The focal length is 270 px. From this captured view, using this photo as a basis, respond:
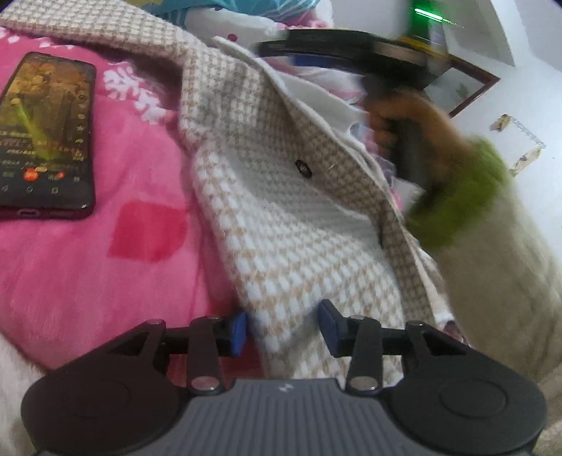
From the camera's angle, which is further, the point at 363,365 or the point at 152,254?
the point at 152,254

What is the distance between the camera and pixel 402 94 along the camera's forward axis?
0.186 metres

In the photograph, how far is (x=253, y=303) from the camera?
0.127 metres

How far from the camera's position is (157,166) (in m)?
0.160

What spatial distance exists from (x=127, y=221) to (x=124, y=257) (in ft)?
0.064

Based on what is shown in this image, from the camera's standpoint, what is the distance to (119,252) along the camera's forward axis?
0.113 m

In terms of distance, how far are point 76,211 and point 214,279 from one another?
0.278ft

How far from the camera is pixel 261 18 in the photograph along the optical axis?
43.2 cm

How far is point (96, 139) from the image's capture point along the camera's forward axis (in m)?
0.132

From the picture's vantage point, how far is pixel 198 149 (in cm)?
18.3

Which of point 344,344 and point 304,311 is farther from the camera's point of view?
point 304,311

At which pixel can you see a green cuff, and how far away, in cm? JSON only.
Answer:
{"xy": [459, 197], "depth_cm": 19.2}

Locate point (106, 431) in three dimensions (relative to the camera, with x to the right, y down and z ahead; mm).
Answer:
(-37, 41, 35)

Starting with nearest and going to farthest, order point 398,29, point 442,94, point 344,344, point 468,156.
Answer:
point 344,344, point 468,156, point 398,29, point 442,94

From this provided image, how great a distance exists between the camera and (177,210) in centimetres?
15.6

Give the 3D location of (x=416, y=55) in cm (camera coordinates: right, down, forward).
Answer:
(10.0, -13.1, 15.5)

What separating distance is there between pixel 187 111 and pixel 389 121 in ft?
0.539

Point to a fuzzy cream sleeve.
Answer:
[506,270]

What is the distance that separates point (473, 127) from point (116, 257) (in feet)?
7.764
